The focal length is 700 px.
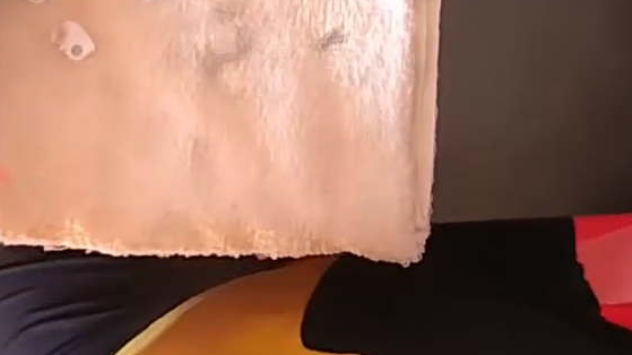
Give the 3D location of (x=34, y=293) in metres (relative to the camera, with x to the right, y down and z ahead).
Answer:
(-0.191, 0.079, 0.505)

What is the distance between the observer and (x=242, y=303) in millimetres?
407

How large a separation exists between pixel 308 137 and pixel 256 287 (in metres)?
0.146

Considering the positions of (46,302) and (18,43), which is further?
(46,302)

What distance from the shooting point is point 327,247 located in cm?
31.1

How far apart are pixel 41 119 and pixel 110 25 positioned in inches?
1.94

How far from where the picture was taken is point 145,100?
1.016 ft

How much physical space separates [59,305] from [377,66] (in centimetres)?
30.8

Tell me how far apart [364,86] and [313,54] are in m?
0.027

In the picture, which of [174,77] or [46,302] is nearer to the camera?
[174,77]

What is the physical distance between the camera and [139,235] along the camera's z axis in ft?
1.025

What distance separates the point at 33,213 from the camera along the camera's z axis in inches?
12.20

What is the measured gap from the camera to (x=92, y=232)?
0.310 metres

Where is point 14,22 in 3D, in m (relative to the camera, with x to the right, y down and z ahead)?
(-0.127, -0.066, 0.309)

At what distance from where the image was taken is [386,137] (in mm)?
313

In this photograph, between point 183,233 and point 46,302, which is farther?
point 46,302

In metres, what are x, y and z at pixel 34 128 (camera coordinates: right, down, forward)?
(-0.118, -0.021, 0.309)

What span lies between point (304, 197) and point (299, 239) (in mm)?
19

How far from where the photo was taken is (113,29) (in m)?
0.312

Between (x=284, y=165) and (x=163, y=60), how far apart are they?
0.070 metres

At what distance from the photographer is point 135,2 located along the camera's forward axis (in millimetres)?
312
